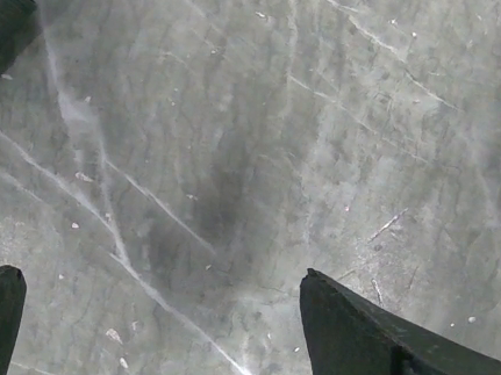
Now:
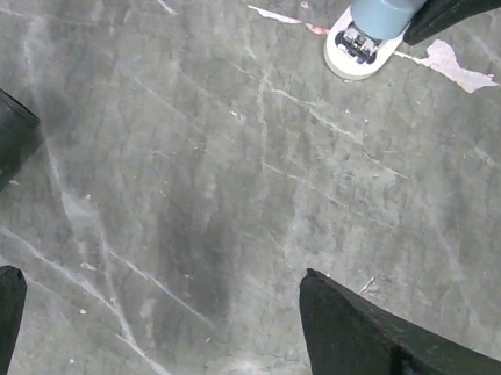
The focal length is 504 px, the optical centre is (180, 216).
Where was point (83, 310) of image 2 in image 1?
[75, 224]
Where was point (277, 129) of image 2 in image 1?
[308, 37]
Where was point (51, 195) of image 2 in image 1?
[47, 95]
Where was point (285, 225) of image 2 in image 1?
[305, 149]
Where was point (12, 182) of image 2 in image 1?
[4, 76]
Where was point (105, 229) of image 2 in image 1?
[104, 137]
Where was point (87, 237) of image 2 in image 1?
[85, 145]
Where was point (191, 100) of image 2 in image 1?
out of view
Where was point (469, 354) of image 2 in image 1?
on the gripper
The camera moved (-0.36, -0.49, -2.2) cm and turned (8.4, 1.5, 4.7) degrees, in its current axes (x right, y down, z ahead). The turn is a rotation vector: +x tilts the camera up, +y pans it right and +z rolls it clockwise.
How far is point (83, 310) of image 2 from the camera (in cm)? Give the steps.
Same point in image 1: (75, 224)
Lens distortion: small
With the camera's turn undone = (75, 224) rotated by (-8.4, -1.5, -4.7) degrees = (64, 308)
Parallax in x = 64 - 83 = -19 px
Pixels from centre = 64 - 180 = -116 px
Depth = (focal length × move right - pixels from centre × move ahead) / parallax = (504 × (-0.36) - (-116) × (-2.2)) / (-19) = (-181.44 - 255.2) / (-19) = -436.64 / (-19) = 23.0 cm
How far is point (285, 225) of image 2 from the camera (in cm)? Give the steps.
Same point in image 1: (305, 149)
Lens distortion: small
With the camera's turn undone = (305, 149) rotated by (-8.4, -1.5, -4.7) degrees = (287, 214)
Parallax in y = 214 - 225 = -11 px
Pixels from centre = 214 - 216 = -2 px
Depth = (focal length × move down - pixels from centre × move ahead) / parallax = (504 × (-0.49) - (-2) × (-2.2)) / (-11) = (-246.96 - 4.4) / (-11) = -251.36 / (-11) = 22.9 cm
